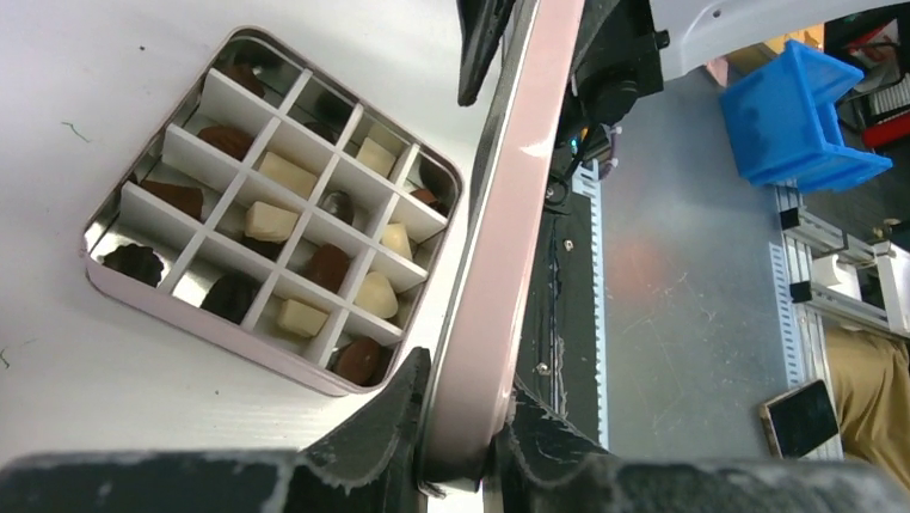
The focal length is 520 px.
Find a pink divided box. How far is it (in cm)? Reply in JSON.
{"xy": [262, 92], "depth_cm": 34.8}
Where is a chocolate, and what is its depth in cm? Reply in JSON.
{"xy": [131, 260], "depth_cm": 28.4}
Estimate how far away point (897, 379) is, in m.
0.882
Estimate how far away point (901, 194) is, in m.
3.010
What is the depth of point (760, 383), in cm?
63.3
